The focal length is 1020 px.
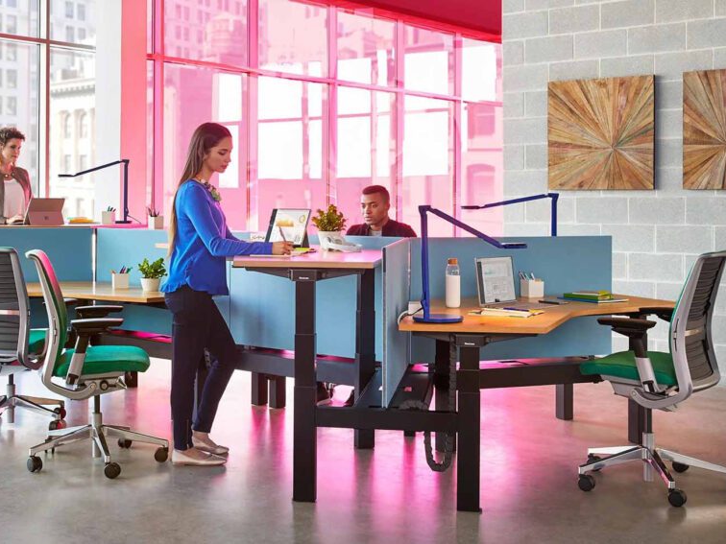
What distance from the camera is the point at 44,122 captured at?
9638mm

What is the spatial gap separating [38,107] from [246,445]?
575cm

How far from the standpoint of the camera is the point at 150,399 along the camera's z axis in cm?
622

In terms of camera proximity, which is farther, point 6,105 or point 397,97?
point 397,97

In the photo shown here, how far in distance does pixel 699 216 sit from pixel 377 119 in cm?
605

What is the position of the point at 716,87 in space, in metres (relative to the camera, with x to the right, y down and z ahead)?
(2.32, -1.21, 6.79)

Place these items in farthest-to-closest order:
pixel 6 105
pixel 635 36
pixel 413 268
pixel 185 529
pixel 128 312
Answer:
pixel 6 105 → pixel 635 36 → pixel 128 312 → pixel 413 268 → pixel 185 529

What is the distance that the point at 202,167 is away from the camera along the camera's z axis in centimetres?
454

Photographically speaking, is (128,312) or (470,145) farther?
(470,145)

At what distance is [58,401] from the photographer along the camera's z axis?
18.4 ft

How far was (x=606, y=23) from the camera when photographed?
23.9 feet

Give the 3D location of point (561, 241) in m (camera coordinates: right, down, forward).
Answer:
(1.03, -0.16, 5.37)

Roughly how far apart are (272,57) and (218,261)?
6829 millimetres

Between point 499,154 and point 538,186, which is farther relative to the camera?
point 499,154

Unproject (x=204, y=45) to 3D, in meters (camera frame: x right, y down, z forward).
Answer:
(-1.58, -2.26, 10.17)

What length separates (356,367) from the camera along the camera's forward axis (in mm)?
4903

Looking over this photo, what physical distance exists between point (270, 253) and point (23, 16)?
6265 mm

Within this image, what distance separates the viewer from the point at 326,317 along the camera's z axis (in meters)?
5.11

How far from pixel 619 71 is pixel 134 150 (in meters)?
4.52

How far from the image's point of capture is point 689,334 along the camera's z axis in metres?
4.28

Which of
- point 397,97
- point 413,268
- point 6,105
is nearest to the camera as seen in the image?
point 413,268

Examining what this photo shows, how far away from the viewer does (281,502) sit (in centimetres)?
411

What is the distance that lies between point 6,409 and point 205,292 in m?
1.70
